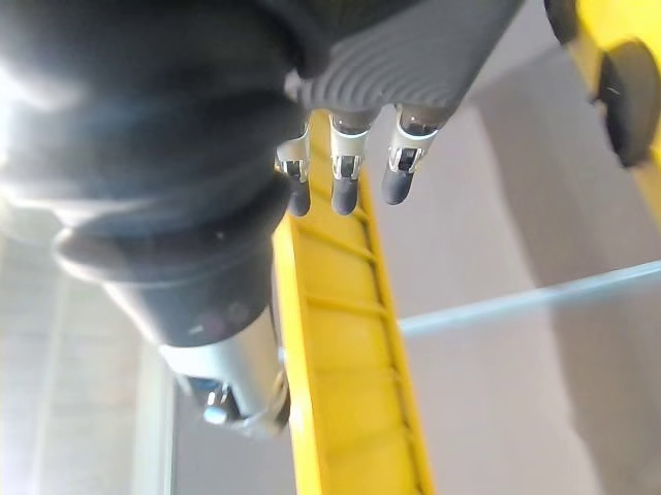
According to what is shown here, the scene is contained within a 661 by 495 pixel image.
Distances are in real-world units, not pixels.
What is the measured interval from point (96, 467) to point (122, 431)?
7.85 inches

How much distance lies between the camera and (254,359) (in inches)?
3.51

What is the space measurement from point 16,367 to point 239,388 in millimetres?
2211

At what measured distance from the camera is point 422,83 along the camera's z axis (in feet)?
0.23

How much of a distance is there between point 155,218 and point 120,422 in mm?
2341

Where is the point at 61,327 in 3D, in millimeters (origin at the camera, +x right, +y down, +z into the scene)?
(-1478, 378, 1757)

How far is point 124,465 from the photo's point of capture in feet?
5.88

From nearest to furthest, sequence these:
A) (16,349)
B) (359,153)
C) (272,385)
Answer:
(272,385) < (359,153) < (16,349)

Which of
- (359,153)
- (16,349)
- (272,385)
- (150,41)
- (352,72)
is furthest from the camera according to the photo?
(16,349)

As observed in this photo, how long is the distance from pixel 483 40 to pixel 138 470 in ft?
7.85

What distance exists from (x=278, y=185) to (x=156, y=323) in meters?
0.04

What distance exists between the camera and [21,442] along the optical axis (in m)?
1.51

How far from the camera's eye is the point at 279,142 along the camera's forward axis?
0.209 ft

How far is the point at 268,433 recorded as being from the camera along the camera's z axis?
11.2 centimetres

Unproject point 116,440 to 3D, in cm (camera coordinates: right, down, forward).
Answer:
(-119.8, 104.6, 180.2)

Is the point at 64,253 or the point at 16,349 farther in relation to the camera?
the point at 16,349

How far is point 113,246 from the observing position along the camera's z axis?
0.05 meters

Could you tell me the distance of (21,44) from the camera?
0.03 metres

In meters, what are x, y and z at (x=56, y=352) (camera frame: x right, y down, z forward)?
(-1.470, 0.505, 1.711)

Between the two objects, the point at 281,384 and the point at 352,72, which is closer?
the point at 352,72

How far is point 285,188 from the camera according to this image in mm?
70

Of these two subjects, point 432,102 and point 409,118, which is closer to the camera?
point 432,102
